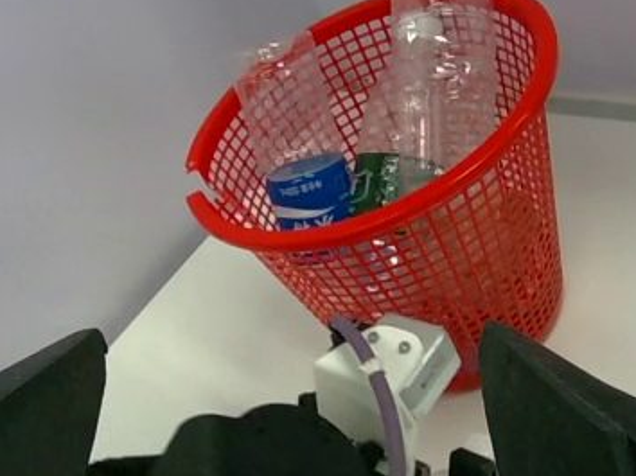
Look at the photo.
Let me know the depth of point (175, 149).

785 mm

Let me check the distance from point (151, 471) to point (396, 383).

110 mm

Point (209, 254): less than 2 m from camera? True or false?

True

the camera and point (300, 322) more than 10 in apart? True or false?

True

